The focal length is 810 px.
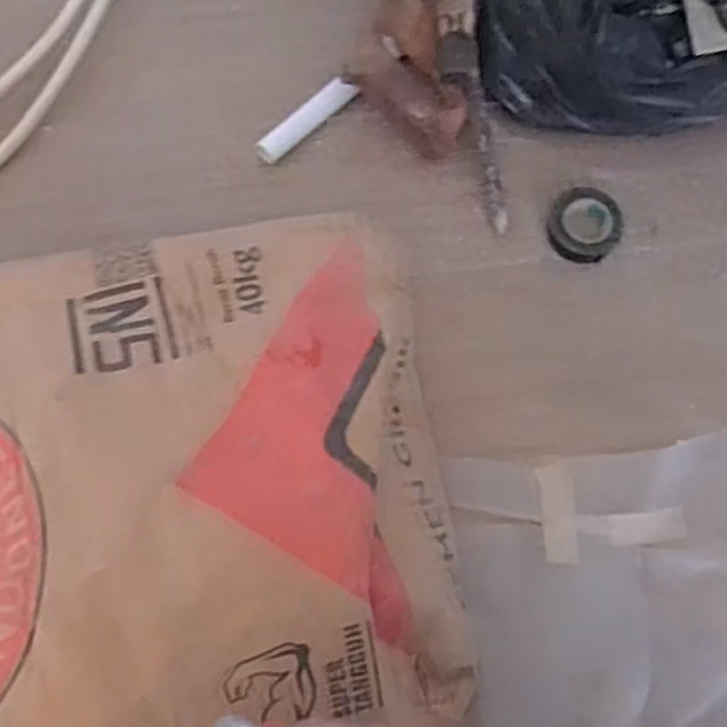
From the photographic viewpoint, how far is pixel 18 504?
43.1 centimetres

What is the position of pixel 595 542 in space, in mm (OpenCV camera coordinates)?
(165, 128, 569)

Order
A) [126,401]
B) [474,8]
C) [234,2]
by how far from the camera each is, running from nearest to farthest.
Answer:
[126,401] → [474,8] → [234,2]

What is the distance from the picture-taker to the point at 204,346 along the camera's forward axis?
49.3cm

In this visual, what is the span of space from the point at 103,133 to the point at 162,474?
1.174 feet

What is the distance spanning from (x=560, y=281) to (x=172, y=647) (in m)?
0.400

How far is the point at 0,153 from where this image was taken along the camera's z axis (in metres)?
0.671

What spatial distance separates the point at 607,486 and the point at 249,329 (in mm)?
281

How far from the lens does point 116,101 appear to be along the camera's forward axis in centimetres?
68.3

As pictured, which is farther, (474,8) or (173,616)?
(474,8)

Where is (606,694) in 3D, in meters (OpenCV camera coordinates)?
(0.163, 0.223, 0.533)

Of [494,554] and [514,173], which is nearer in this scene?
[494,554]

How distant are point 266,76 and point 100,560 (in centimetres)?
44.3

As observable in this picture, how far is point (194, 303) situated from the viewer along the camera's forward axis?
50.6cm

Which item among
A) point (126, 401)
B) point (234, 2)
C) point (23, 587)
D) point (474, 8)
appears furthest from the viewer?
point (234, 2)

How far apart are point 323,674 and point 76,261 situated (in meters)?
0.296

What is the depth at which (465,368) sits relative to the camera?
0.614m

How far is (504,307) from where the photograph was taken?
629mm

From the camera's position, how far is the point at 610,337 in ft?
2.074

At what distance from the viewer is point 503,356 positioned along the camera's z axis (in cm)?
61.6

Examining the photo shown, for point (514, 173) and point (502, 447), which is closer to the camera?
point (502, 447)

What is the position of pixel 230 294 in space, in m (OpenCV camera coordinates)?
(-0.083, -0.042, 0.512)

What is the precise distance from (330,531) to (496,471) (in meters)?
0.182
